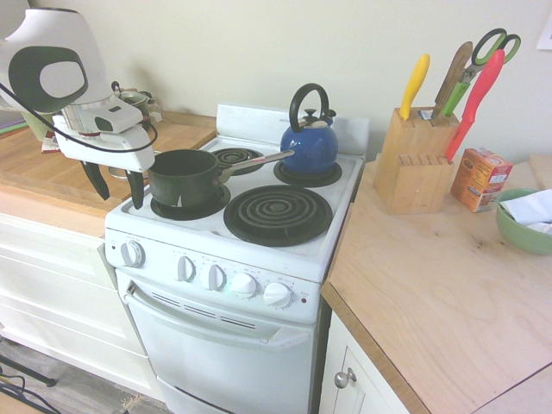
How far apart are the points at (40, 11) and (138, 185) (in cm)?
30.0
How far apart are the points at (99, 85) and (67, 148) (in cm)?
16.6
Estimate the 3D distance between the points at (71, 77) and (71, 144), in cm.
19.1
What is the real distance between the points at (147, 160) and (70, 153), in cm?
17.2
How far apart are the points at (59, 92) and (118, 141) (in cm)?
13.0
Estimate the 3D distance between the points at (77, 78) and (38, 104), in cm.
6.7
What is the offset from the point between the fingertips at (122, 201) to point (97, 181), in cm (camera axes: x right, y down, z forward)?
-4.1, -4.0, -2.0
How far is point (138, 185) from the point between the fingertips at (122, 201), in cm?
7.5
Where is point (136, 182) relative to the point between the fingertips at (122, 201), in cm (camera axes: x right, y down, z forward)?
5.1, -3.6, -5.3
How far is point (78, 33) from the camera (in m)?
0.495
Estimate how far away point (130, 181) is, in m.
0.633
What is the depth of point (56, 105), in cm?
46.7
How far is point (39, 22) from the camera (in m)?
0.457
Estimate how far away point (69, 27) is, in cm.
48.2
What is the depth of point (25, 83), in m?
0.426
